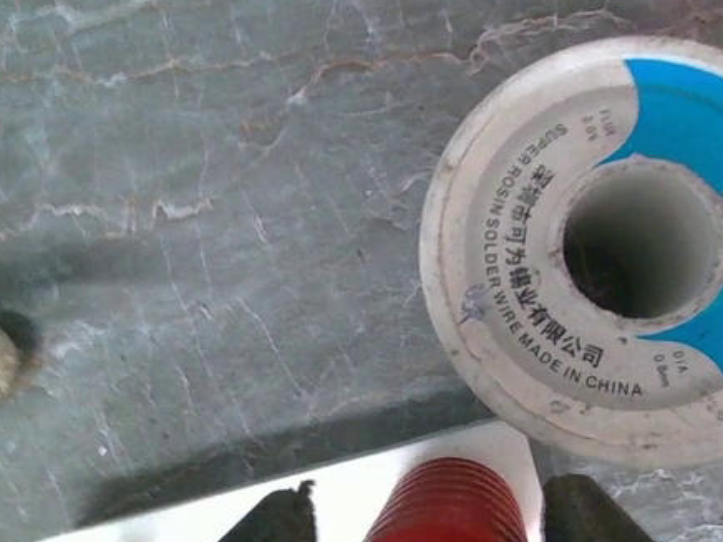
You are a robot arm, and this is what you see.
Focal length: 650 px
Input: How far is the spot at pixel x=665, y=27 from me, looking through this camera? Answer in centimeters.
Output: 15.4 cm
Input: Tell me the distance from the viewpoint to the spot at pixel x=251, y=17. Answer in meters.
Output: 0.176 m
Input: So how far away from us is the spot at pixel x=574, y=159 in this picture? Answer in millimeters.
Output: 95 mm
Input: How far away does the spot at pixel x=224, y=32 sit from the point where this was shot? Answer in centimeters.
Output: 17.7 cm
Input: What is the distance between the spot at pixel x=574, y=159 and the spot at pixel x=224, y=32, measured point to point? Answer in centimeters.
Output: 11.7 cm
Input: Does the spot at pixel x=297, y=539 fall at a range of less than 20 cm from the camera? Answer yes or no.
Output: yes
